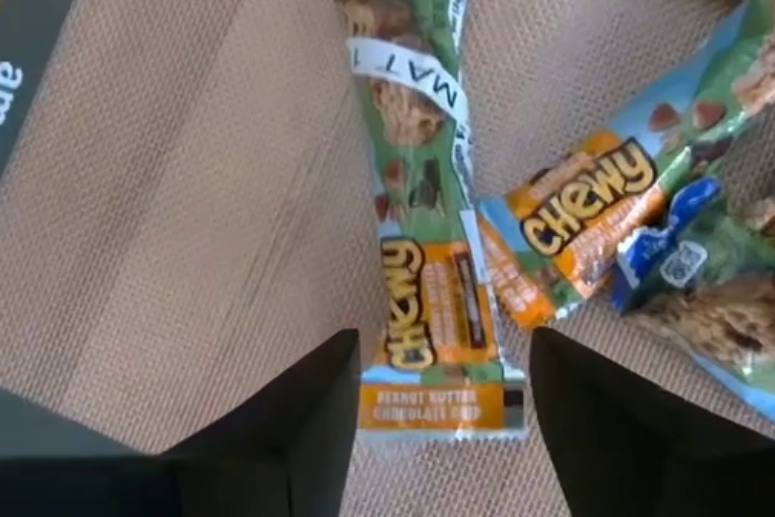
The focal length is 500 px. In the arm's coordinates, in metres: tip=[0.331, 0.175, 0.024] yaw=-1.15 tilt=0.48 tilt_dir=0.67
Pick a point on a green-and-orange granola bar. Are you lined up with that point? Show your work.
Green-and-orange granola bar: at (427, 316)
Spot straight below the gripper: (448, 345)
Error right in the image ≈ -0.005 m
Error up in the image ≈ 0.007 m
Image right, in the arm's axes = (cos(yaw), sin(yaw)) = (cos(-1.15), sin(-1.15)) = (0.408, -0.913)
Image up, in the arm's axes = (-sin(yaw), cos(yaw)) = (0.913, 0.408)
Move = error right × image right + error up × image up = -0.005 × (0.408, -0.913) + 0.007 × (0.913, 0.408) = (0.004, 0.007) m
Goal = tip + move = (0.331, 0.175) + (0.004, 0.007) = (0.335, 0.182) m
Length of the move = √(0.004² + 0.007²) = 0.008 m
Lined up (within 0.02 m)? 0.008 < 0.02, so yes
